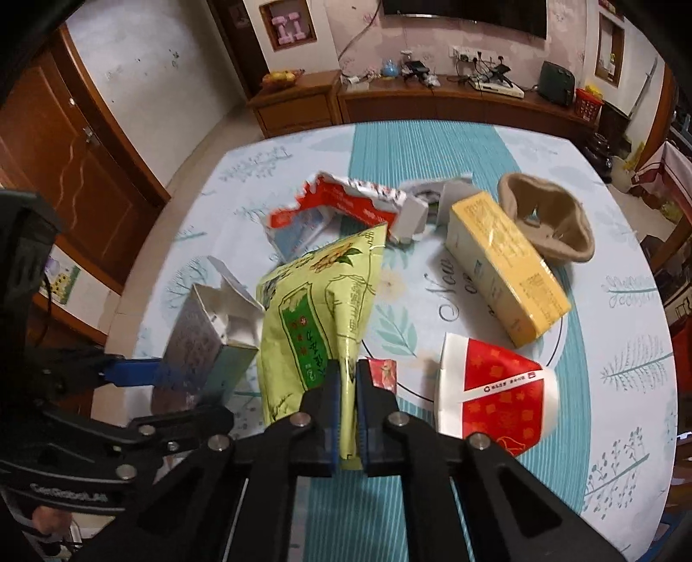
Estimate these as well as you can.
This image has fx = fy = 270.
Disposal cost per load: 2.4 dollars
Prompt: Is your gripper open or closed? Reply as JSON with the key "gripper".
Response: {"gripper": "closed"}

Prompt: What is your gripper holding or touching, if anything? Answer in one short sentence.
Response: My gripper is holding a yellow-green bag.

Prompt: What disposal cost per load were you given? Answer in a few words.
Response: 2.4 dollars per load

Prompt: Is the green snack bag at column 320, row 320 in front of the torn red-and-white carton at column 346, row 202, as seen from the camera? Format: JSON
Response: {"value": true}

Prompt: Depth to the brown pulp cup holder at column 545, row 215, please. In mm, please. Format: JSON
Response: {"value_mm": 209}

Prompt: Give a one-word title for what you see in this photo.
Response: Packaging

Prompt: Compare the depth of the yellow box at column 506, row 263 and the red paper cup at column 493, row 394; which is closer to the camera? Format: JSON
Response: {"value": "red paper cup"}

